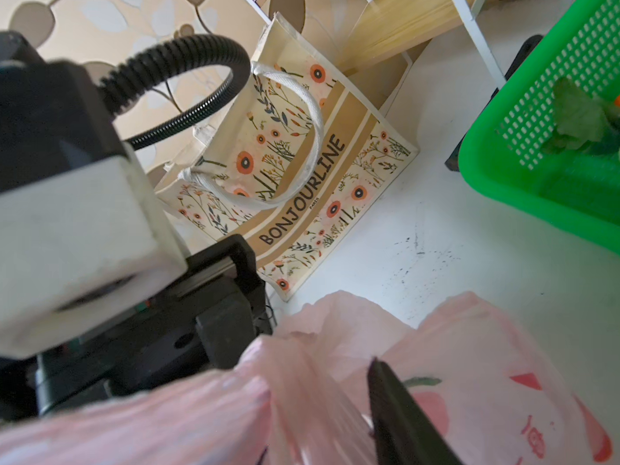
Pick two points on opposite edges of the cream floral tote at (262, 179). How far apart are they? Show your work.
True span ≈ 33.0 cm
Endpoints: (211, 238), (349, 81)
Span in the image = √((349 - 211)² + (238 - 81)²) = 209 px
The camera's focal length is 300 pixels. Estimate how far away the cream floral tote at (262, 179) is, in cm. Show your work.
Distance from the camera = focal length × true span / span in the image = 300 × 33.0 / 209 = 47.4 cm
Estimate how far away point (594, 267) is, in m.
0.27
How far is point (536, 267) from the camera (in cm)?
29.8
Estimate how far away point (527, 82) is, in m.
0.31
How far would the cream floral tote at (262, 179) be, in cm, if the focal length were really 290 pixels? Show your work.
Distance from the camera = focal length × true span / span in the image = 290 × 33.0 / 209 = 45.8 cm
